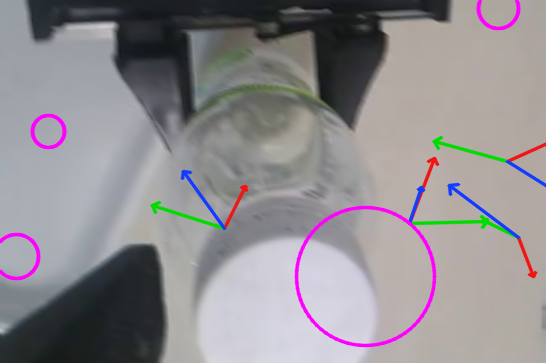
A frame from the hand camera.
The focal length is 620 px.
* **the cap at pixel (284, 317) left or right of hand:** left
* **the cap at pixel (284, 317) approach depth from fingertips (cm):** 1
